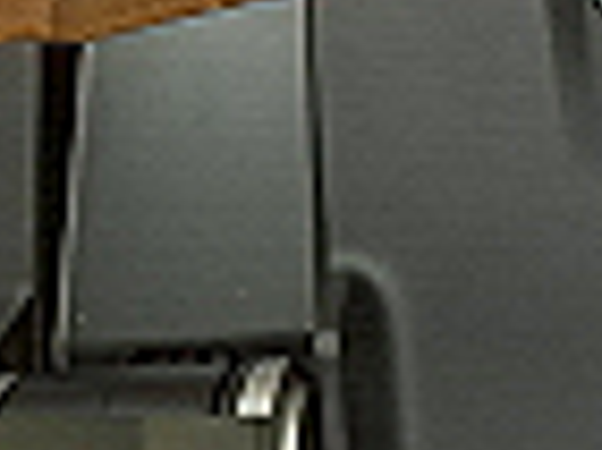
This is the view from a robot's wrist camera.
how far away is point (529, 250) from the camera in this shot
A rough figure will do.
41 centimetres
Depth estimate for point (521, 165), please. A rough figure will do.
41 centimetres
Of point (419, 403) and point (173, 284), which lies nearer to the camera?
point (419, 403)
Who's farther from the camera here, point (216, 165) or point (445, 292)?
point (216, 165)
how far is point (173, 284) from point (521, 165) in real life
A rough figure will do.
21 centimetres
